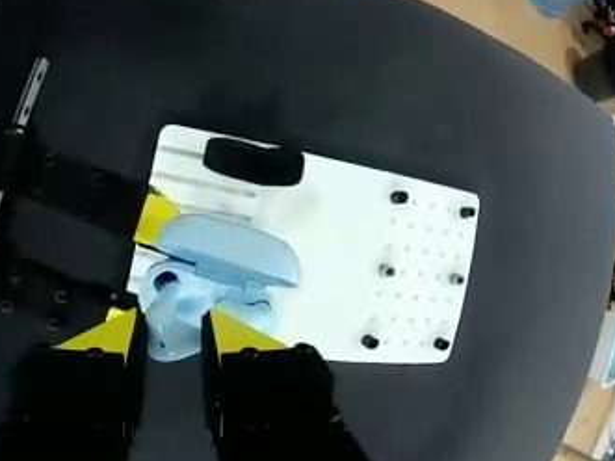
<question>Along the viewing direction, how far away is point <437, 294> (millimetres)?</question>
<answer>It's 346 mm away.</answer>
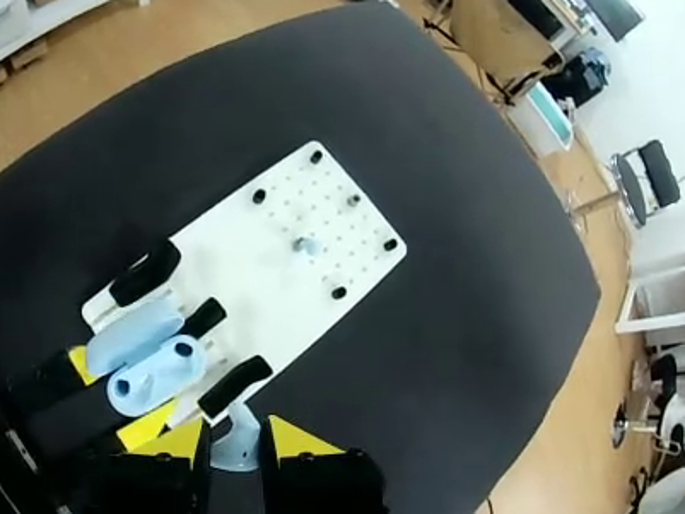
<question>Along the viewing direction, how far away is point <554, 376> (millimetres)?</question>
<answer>It's 467 mm away.</answer>
